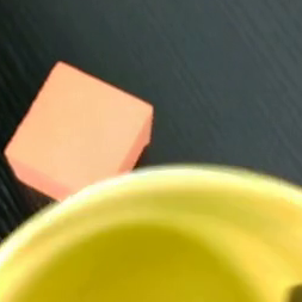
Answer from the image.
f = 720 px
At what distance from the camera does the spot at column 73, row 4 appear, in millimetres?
Approximately 276 mm
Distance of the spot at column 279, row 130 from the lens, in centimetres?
Approximately 26.7 cm
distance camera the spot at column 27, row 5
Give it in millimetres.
Approximately 275 mm
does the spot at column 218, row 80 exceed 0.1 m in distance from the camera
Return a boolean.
True
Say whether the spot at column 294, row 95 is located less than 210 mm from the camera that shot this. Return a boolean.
False
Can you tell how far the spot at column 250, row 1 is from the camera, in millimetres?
Approximately 282 mm
